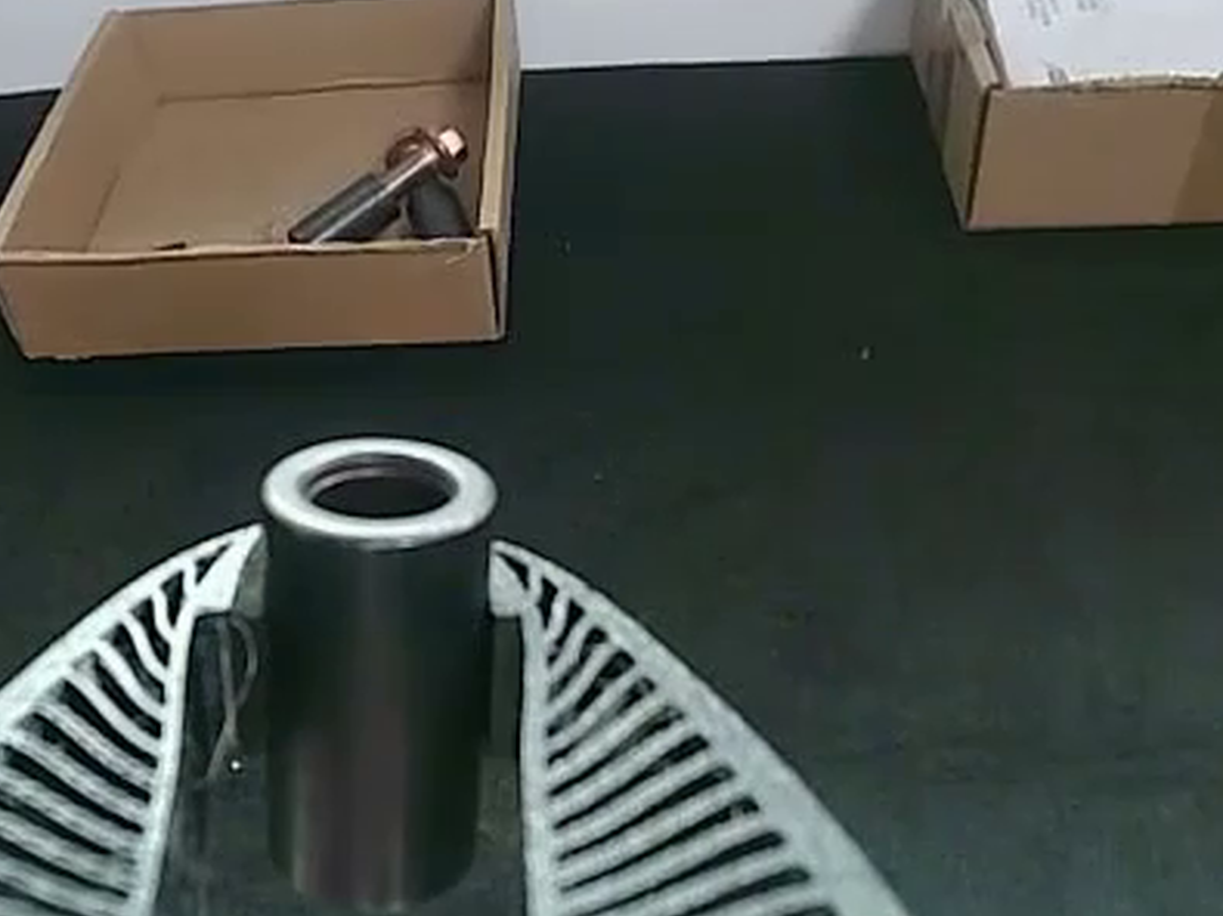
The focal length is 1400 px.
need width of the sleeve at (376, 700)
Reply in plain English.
In reality, the sleeve at (376, 700) is 2.0 centimeters wide.
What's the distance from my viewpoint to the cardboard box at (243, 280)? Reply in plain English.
Judging by eye, the cardboard box at (243, 280) is 42.8 centimeters from the camera.
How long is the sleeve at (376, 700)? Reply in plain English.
At full length, the sleeve at (376, 700) measures close to 4.3 centimeters.
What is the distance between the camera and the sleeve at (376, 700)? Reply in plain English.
The sleeve at (376, 700) appears at a camera distance of 12.0 centimeters.
